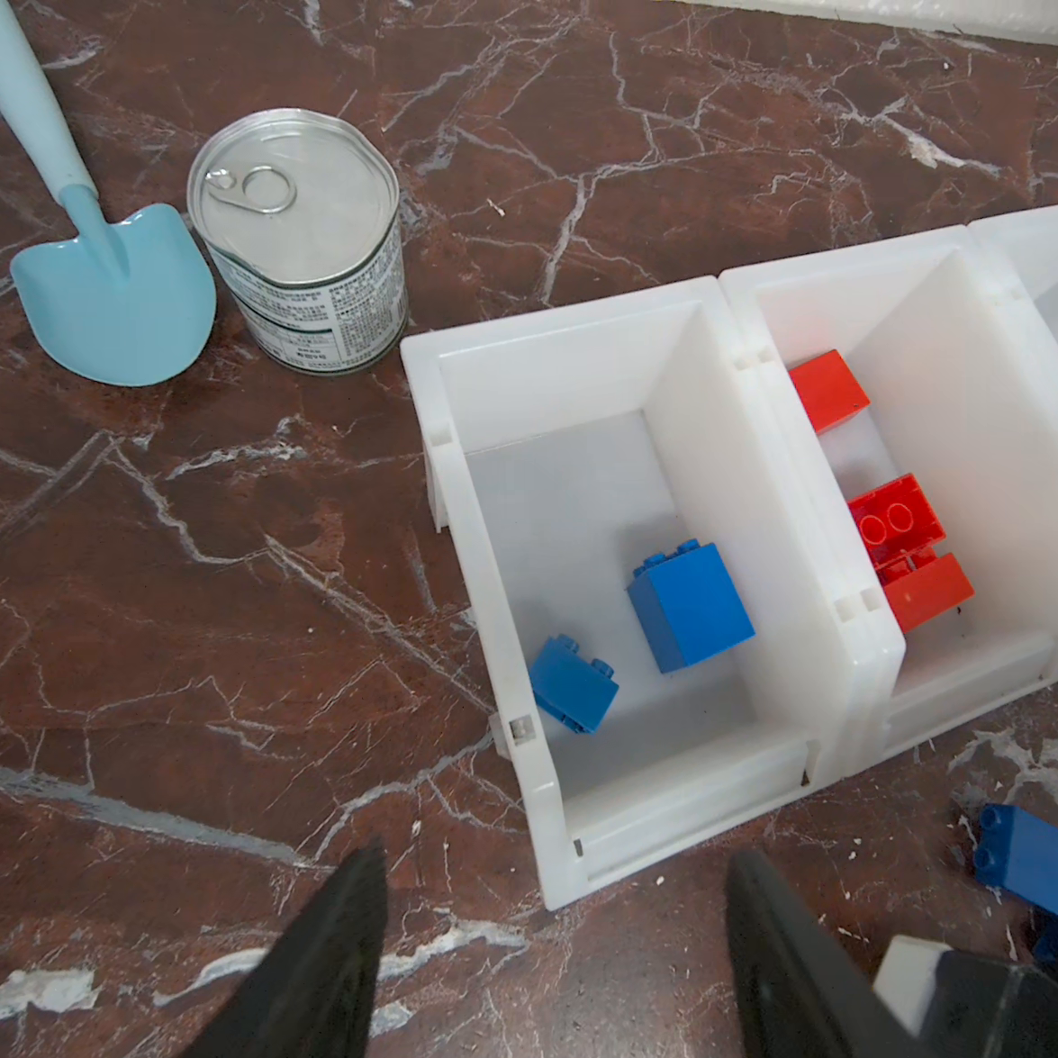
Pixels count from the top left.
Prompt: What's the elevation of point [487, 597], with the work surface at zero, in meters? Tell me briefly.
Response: It's 0.078 m up.

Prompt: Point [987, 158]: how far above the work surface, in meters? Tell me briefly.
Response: It's 0.000 m up.

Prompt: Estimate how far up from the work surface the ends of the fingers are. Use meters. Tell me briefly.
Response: I'd estimate 0.156 m.

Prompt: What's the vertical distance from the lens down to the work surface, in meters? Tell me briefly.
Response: It's 0.259 m up.

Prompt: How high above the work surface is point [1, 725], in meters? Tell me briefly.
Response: It's 0.000 m up.

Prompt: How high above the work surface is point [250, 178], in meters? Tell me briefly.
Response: Its height is 0.058 m.

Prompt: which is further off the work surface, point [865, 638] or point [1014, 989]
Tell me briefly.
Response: Point [1014, 989] is higher.

